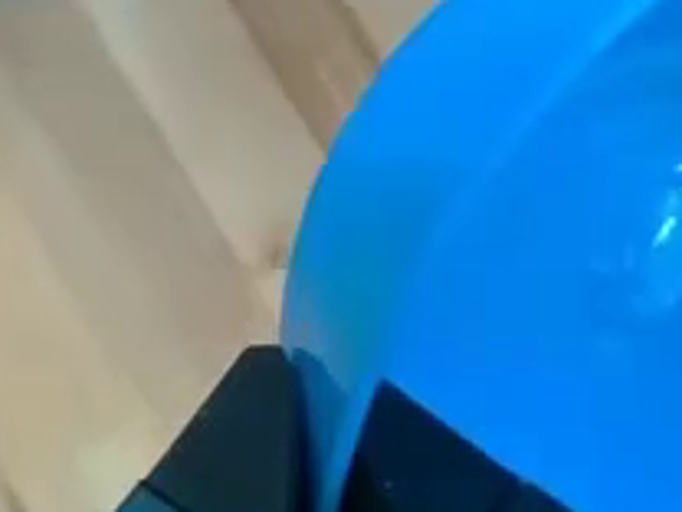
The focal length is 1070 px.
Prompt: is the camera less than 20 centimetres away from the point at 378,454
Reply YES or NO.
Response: YES.

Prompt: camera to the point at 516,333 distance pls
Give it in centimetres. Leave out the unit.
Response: 13.6

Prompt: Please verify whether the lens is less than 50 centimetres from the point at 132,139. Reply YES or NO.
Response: YES.

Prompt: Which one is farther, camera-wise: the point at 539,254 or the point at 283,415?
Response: point at 539,254

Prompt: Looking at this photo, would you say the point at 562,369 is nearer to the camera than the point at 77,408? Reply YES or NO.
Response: YES.

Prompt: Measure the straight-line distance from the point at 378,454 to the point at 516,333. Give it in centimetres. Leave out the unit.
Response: 5.7

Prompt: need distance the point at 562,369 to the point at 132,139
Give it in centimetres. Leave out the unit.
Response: 15.5

